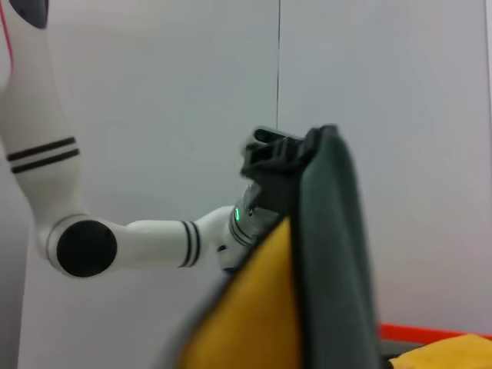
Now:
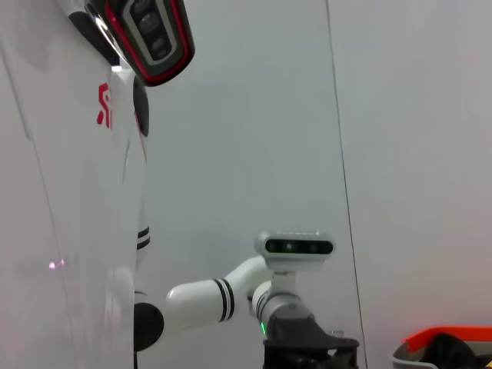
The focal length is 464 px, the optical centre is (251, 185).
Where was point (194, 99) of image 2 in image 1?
[124, 54]
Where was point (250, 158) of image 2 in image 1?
[176, 124]
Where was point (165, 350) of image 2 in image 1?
[53, 317]
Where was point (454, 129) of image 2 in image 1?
[389, 123]
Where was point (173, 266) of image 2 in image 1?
hidden
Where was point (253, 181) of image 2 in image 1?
[177, 148]
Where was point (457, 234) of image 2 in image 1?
[379, 228]
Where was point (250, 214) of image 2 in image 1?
[169, 183]
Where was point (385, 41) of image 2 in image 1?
[332, 24]
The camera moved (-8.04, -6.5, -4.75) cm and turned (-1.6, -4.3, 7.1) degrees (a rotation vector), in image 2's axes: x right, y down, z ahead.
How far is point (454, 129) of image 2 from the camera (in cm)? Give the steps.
In image 1: (389, 123)
Lens distortion: small
With the camera's turn undone = (389, 123) rotated by (1.6, 4.3, -7.1) degrees = (419, 89)
Disparity in y = 89 - 129 = -40 px
Pixels from centre = 89 - 185 = -96 px
Depth = (focal length * move down - pixels from centre * move ahead) / disparity = (464 * (-6.5) - (-96) * (-4.75)) / (-40) = (-3016 - 456) / (-40) = -3472 / (-40) = 86.8 cm
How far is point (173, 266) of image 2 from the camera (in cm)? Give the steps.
In image 1: hidden, so can't triangulate
Depth by eye: about 84.2 cm
